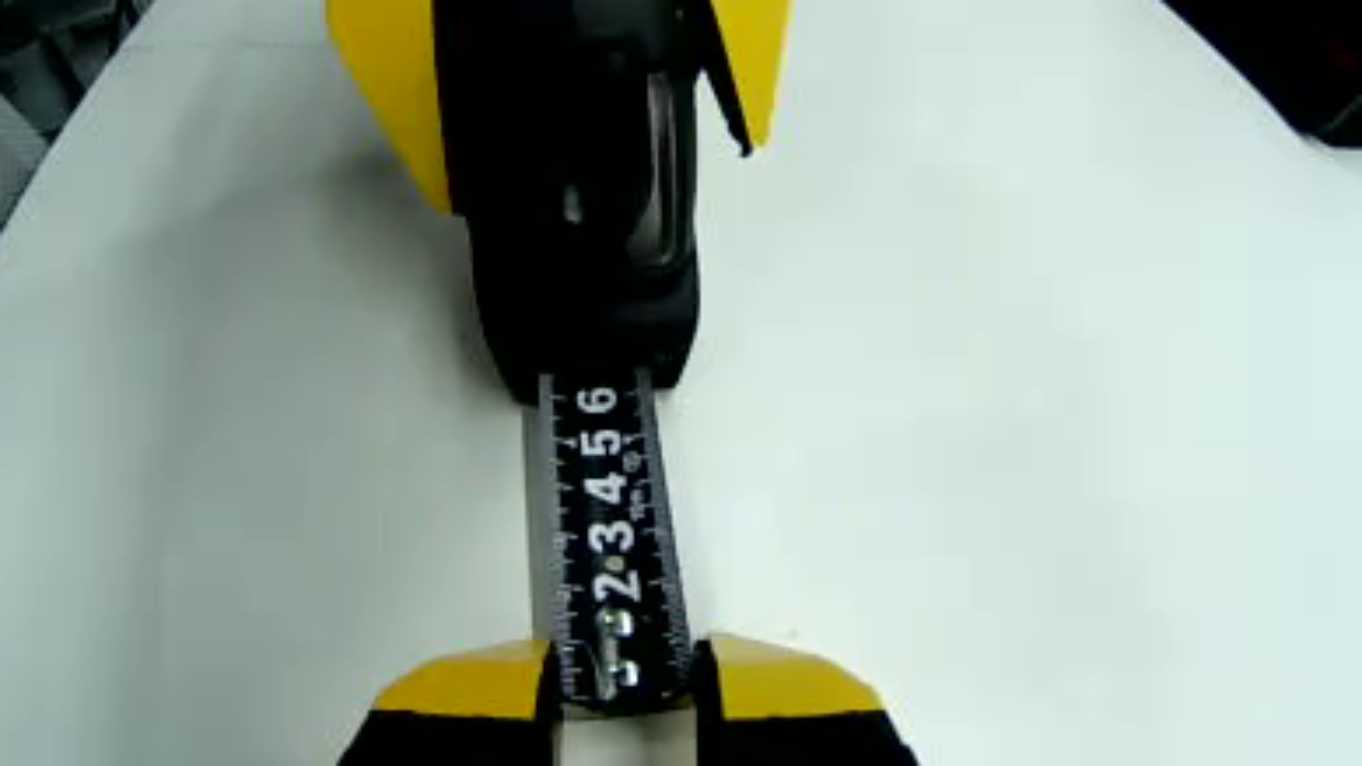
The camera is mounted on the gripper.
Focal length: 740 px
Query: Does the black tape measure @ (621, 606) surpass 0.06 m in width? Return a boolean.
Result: False
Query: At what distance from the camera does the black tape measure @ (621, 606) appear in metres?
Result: 0.12
